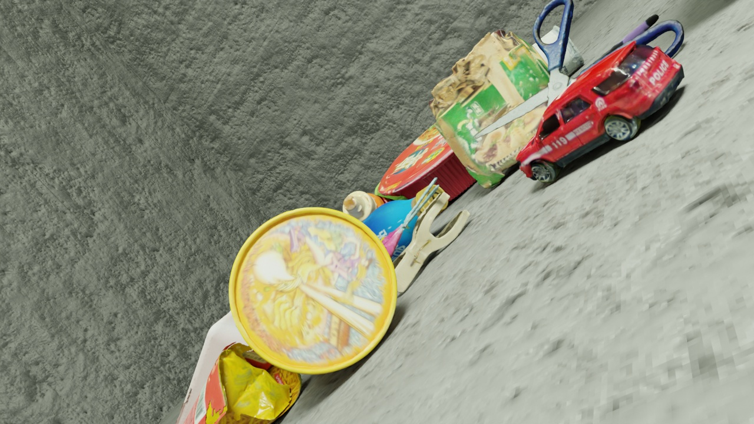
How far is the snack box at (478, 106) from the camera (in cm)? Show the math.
Edges: (540, 55), (453, 151)
Actual span ≈ 13.1 cm
Apparent span = √((540 − 453)² + (151 − 55)²) = 130 px
Focal length ≈ 540 px
Depth = focal length × actual span / apparent span = 540 × 13.1 / 130 = 54.4 cm
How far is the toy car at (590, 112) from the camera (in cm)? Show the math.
Edges: (660, 49), (531, 179)
Actual span ≈ 11.8 cm
Apparent span = √((660 − 531)² + (179 − 49)²) = 183 px
Depth = focal length × actual span / apparent span = 540 × 11.8 / 183 = 34.8 cm
